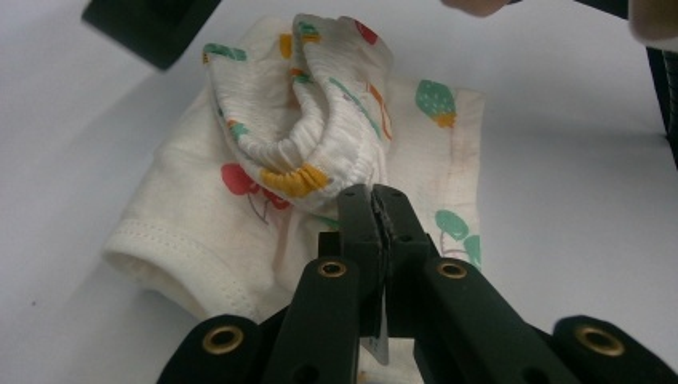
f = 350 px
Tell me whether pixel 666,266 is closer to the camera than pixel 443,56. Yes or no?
Yes.
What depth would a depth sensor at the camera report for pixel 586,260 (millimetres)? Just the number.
157
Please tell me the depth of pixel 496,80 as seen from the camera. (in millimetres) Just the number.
223
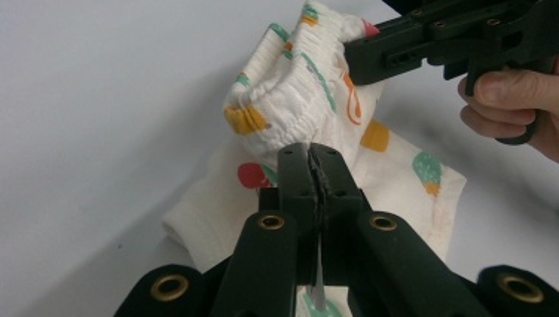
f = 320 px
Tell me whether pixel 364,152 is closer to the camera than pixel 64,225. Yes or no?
No.
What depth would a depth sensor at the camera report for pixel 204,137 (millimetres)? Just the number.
169
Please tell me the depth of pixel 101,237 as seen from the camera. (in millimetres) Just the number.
125
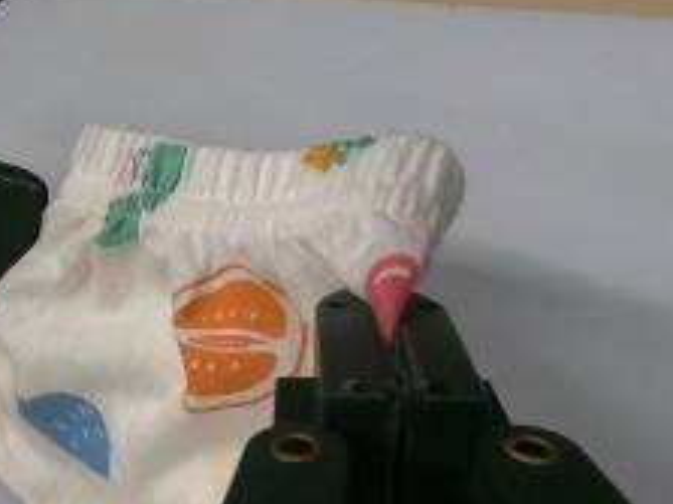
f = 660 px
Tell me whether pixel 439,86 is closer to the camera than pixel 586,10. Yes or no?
Yes.
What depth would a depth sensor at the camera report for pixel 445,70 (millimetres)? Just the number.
262
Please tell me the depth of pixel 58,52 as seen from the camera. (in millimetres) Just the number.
413
